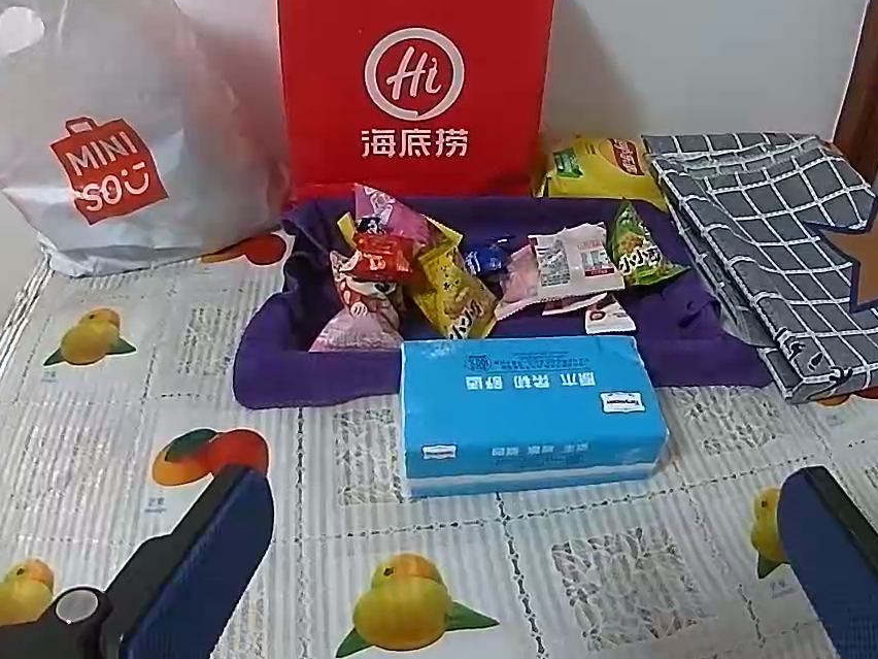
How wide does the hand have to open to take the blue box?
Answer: 93mm
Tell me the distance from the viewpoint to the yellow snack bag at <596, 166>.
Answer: 636mm
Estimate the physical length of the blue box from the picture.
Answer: 152mm
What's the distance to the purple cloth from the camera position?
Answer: 491mm
